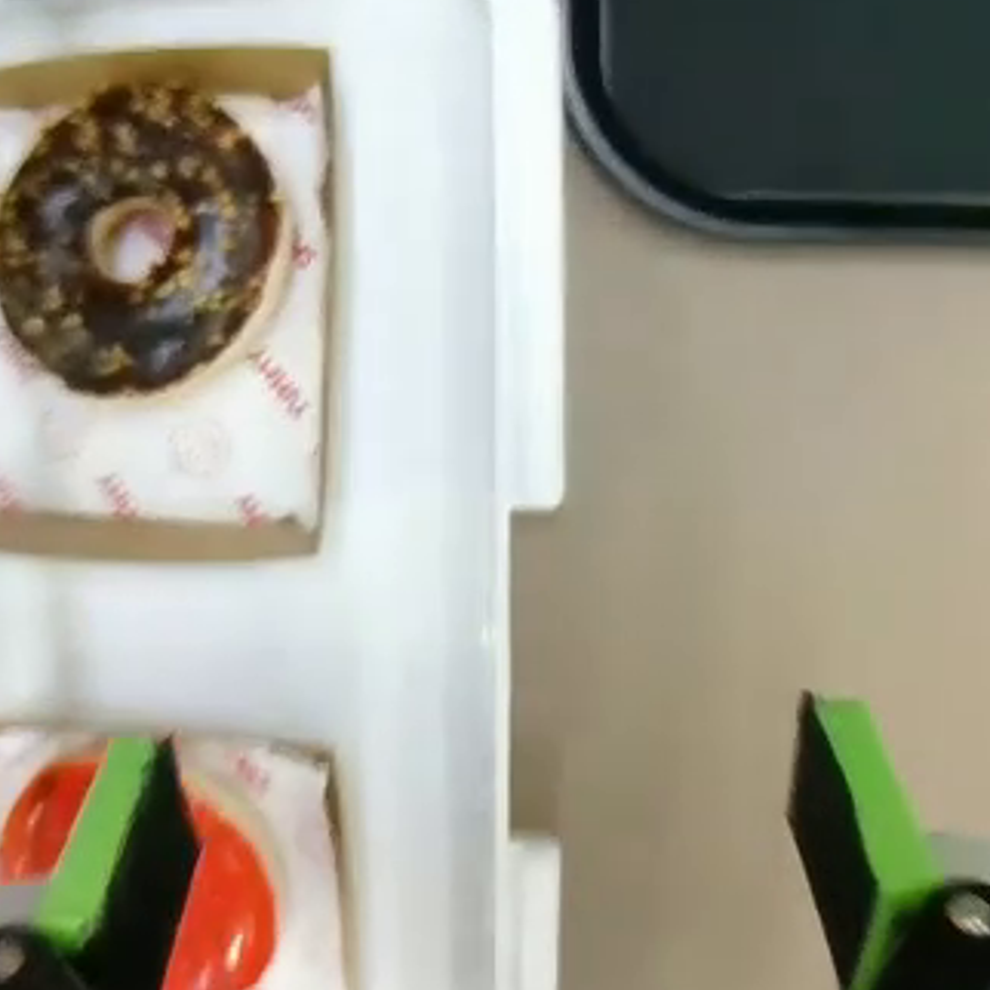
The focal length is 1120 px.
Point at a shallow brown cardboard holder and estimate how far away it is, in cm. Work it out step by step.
Pixel: (284, 72)
Edges: (118, 559), (134, 52)
Size in pixels = sqrt((134 - 118)^2 + (559 - 52)^2) = 507 px
Actual size ≈ 15.2 cm
Depth = focal length * actual size / size in pixels = 1120 * 15.2 / 507 = 33.6 cm
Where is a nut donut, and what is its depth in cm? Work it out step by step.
Pixel: (146, 149)
Edges: (27, 350), (245, 133)
Size in pixels = sqrt((245 - 27)^2 + (350 - 133)^2) = 308 px
Actual size ≈ 9.0 cm
Depth = focal length * actual size / size in pixels = 1120 * 9.0 / 308 = 32.7 cm
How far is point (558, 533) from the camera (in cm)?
33.0
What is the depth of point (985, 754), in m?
0.312
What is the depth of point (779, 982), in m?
0.322
